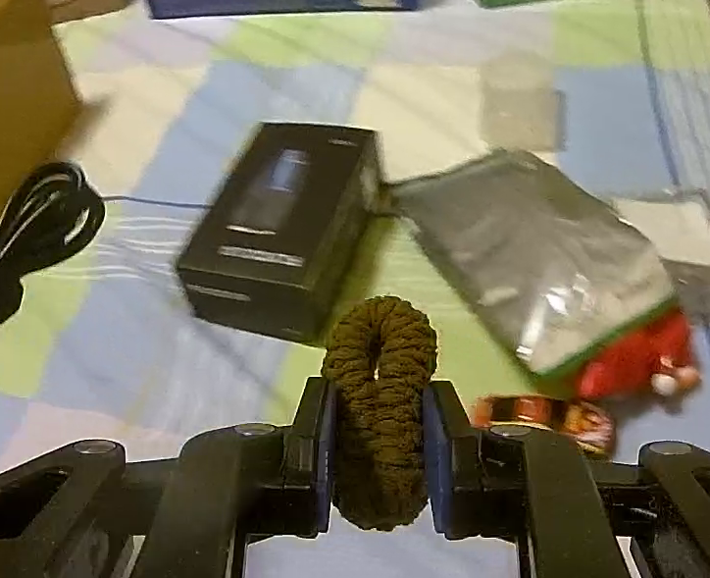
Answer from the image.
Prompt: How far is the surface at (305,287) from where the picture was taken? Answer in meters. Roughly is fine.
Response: 0.36 meters or so.

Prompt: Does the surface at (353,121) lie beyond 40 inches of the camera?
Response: no

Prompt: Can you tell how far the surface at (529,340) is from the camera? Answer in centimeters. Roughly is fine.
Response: 31 centimeters or so.

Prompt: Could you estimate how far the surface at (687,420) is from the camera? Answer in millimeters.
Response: The camera is 317 millimeters from the surface at (687,420).

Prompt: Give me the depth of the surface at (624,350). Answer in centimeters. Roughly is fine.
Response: The depth is 31 centimeters.

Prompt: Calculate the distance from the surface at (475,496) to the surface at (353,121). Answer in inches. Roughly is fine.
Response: It's about 18 inches.

